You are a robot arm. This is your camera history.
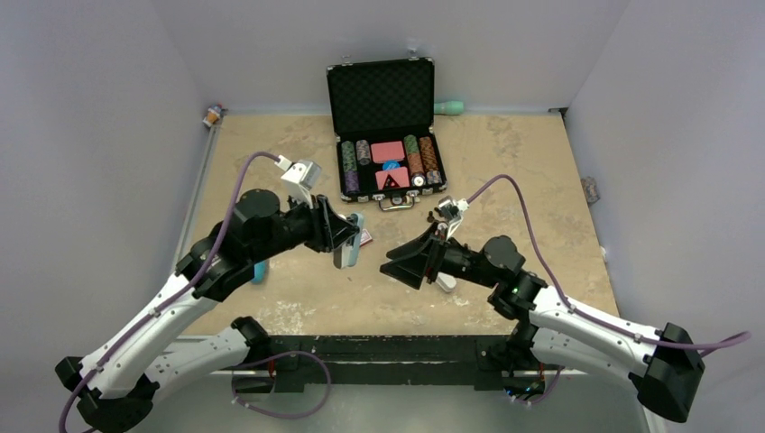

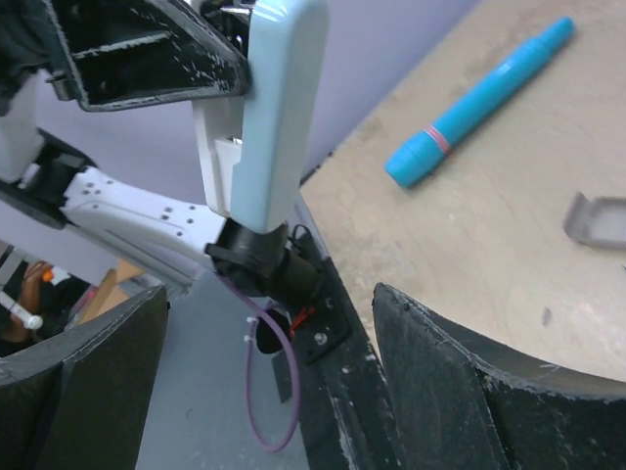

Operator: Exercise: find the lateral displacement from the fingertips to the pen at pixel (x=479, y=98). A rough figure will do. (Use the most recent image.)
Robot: right 23 centimetres
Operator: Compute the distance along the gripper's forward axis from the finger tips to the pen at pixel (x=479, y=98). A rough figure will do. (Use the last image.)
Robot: 34 centimetres
